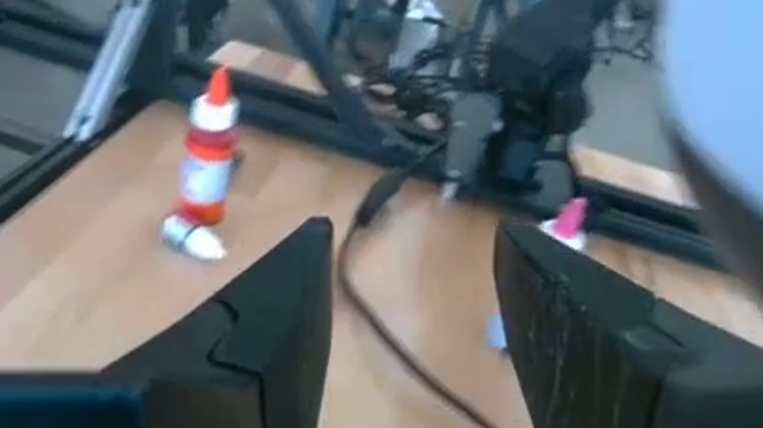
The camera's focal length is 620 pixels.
How much jaw opening does the bottle at pixel (206, 168) require? Round it. Don't use digits.
Three centimetres.

How far does the bottle at pixel (206, 168) extend at its longest? Round it. Don't use digits.
Eleven centimetres.

Compute the depth of the bottle at pixel (206, 168) in camera coordinates. Round it. Don't use digits.
Forty-three centimetres.

